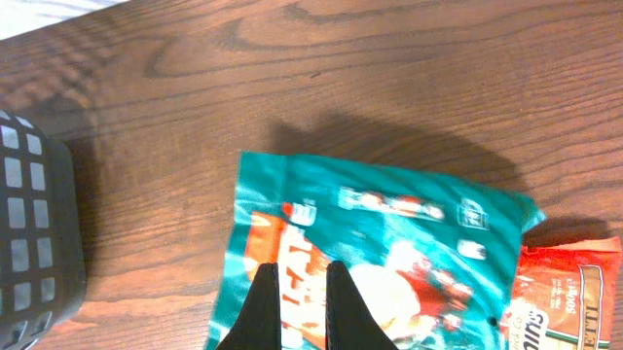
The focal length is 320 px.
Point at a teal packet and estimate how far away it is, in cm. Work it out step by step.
Position in the image: (422, 229)
Endpoints: (229, 247), (511, 289)
Size in the image = sqrt((511 - 229)^2 + (289 - 247)^2) = 285 px
Actual size ≈ 20.1 cm
Distance from the camera = focal length * actual size / size in the image = 320 * 20.1 / 285 = 22.6 cm
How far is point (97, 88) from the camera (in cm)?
35.4
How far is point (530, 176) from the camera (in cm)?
26.5
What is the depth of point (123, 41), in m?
0.356
